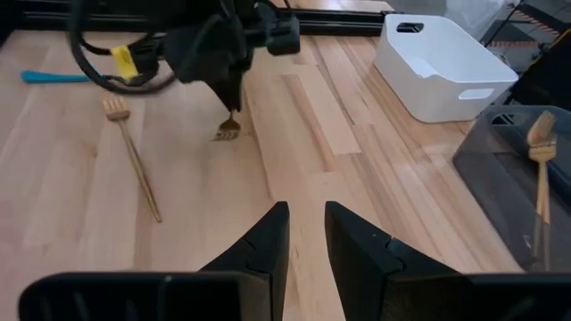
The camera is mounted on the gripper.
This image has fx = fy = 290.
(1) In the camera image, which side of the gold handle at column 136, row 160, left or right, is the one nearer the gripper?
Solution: Right.
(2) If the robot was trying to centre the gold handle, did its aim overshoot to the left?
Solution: No.
